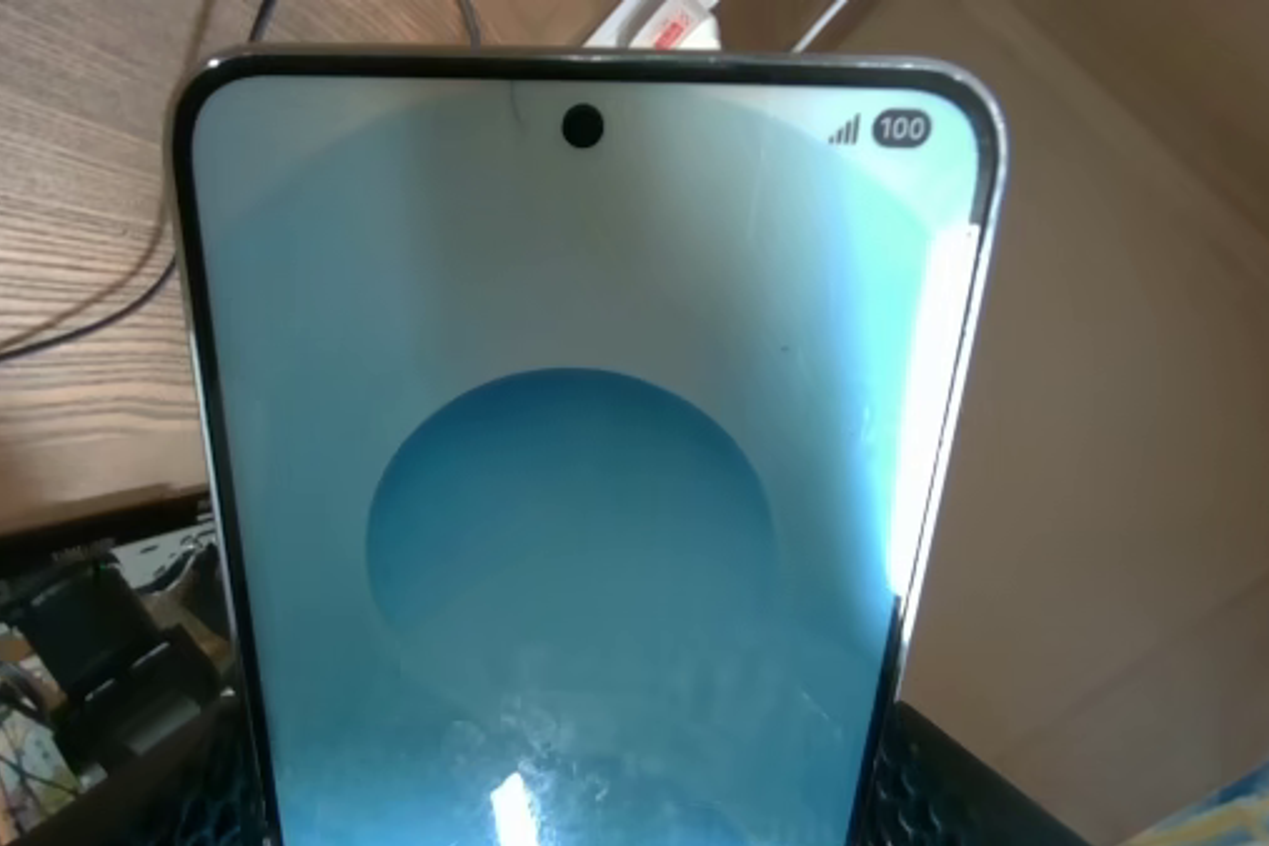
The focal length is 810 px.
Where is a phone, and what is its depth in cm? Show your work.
Pixel: (586, 279)
Edges: (214, 475), (942, 475)
Size in the image = 942 - 214 = 728 px
True size: about 7.1 cm
Distance = focal length * true size / size in the image = 810 * 7.1 / 728 = 7.9 cm
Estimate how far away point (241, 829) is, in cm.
9.2
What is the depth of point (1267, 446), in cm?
71.9
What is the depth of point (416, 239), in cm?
7.2
